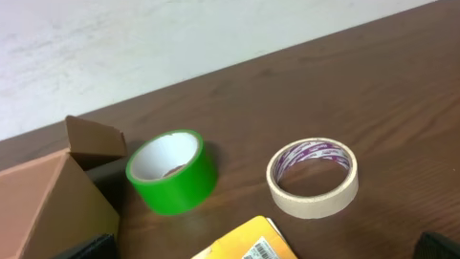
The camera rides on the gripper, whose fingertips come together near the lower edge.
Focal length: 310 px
How far forward along the gripper's axis does the roll seen at (317, 206) sit relative to the gripper's fingertips? Spell it out.
sixteen centimetres
Do you need to move left to be aligned with the roll seen at (317, 206)? Write 1 for yes and 0 for no.
0
